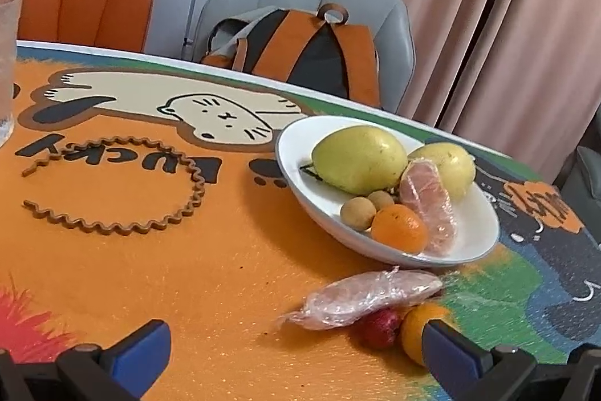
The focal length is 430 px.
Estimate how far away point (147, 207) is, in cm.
29.7
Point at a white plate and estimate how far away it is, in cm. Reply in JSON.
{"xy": [478, 223], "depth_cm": 36.0}
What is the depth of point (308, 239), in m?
0.322
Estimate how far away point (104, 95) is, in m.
0.413
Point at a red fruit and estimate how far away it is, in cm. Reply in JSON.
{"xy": [376, 328], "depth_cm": 24.6}
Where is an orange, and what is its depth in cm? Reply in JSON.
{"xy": [398, 226], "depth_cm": 29.9}
